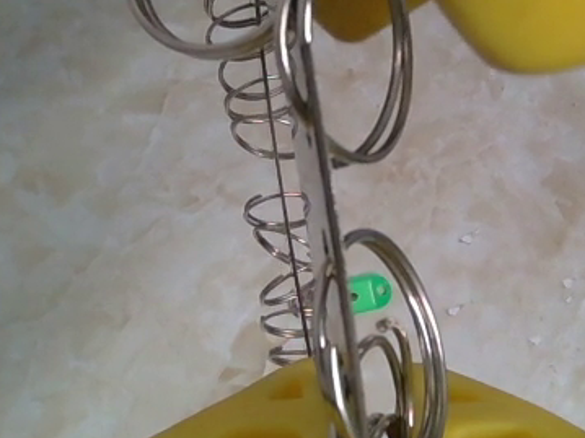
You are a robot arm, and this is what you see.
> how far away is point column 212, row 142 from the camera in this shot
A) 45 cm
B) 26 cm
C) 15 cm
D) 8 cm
A)
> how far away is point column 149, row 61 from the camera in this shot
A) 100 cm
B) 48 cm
B)
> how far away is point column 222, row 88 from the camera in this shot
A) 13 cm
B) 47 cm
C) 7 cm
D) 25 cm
B)
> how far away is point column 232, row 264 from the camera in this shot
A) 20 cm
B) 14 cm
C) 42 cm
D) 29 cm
C)
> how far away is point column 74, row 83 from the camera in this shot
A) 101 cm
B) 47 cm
B)
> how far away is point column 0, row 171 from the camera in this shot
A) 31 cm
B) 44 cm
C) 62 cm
B)
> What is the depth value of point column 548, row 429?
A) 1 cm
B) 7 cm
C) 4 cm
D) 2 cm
B)
